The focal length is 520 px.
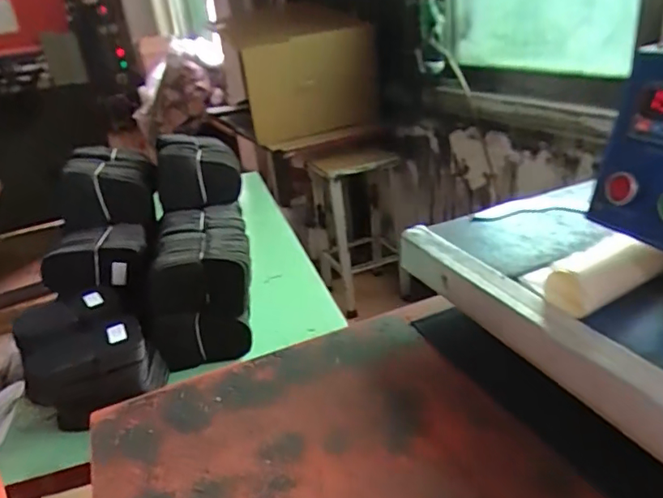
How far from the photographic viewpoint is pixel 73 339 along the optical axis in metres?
0.724

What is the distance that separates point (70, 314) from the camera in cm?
77.8

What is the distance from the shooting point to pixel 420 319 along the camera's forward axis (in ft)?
2.410

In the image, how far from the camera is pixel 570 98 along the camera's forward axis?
1.508 meters

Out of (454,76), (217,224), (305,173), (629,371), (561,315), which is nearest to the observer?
(629,371)

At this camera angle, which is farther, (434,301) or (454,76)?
(454,76)

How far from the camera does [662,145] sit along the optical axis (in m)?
0.442

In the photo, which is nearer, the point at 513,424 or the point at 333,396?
the point at 513,424

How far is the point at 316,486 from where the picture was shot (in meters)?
0.517

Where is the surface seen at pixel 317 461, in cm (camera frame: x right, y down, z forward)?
(-1.5, 21.9, 54.1)

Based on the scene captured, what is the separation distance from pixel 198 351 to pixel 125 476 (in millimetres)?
275

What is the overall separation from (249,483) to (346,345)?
23.1 cm

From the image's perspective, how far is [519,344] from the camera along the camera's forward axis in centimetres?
53.5

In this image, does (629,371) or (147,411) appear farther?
(147,411)

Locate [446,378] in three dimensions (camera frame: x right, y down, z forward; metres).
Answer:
(0.135, 0.153, 0.617)

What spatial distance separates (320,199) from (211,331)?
147.0cm

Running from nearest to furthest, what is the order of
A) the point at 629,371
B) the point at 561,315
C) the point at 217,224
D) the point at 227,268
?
1. the point at 629,371
2. the point at 561,315
3. the point at 227,268
4. the point at 217,224

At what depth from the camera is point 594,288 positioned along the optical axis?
50.2 centimetres

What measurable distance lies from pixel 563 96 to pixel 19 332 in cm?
147.9

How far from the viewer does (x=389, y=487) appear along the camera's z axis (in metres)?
0.502

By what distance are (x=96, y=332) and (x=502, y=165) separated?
4.197 feet

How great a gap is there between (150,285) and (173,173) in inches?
9.36

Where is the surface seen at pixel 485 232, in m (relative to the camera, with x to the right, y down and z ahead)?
(0.203, -0.022, 0.692)
